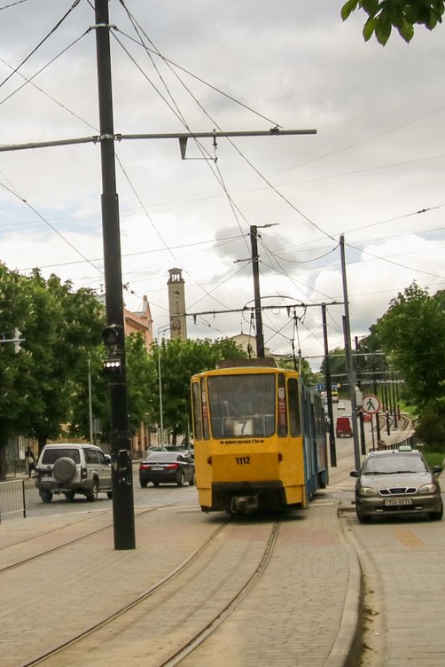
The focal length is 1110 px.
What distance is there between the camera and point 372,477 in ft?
74.7

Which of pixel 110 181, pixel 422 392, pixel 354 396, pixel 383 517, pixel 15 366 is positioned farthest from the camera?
pixel 422 392

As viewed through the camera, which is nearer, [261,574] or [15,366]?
[261,574]

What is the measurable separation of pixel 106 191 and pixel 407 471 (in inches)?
350

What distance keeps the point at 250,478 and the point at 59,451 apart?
16.6m

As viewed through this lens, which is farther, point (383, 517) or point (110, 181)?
point (383, 517)

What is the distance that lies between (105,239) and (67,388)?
46.7 m

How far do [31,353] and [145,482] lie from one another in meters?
14.5

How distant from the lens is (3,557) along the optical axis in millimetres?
18126

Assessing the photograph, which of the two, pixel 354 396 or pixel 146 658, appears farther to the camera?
pixel 354 396

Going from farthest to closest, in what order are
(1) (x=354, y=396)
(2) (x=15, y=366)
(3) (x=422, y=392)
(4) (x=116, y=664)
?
(3) (x=422, y=392) → (2) (x=15, y=366) → (1) (x=354, y=396) → (4) (x=116, y=664)

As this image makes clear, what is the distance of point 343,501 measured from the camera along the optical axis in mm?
28704

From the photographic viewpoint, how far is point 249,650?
8.92m

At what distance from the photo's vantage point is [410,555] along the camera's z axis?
628 inches

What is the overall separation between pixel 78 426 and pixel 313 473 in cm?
5015

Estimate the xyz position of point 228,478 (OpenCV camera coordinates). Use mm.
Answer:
(119, 2970, 22968)

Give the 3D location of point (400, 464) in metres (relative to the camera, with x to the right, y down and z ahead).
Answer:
(3.70, 2.72, 23.25)

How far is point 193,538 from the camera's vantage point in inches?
792

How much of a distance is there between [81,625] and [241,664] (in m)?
2.78

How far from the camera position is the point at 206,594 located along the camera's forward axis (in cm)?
1260

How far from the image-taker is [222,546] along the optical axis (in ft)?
60.9

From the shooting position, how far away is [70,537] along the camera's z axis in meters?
21.8

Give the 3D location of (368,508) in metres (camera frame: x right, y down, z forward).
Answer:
(2.86, 3.43, 21.94)
